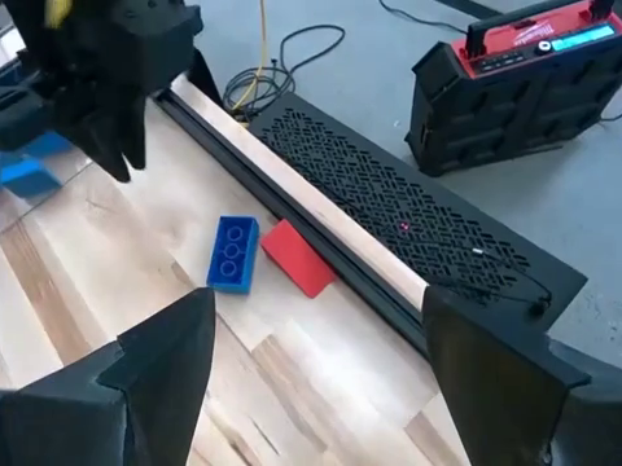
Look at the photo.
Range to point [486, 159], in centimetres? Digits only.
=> 131.8
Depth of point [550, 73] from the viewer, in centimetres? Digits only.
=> 105.3
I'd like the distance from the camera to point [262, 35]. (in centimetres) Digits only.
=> 175.6
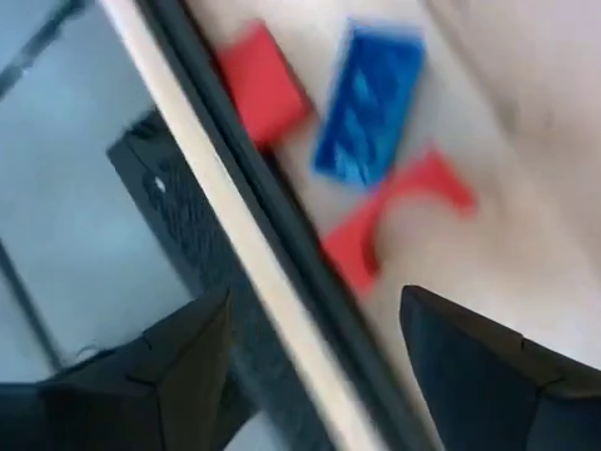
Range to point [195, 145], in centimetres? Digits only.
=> 21.4
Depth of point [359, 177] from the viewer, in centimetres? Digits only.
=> 17.4
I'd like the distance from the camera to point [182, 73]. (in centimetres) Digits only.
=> 20.3
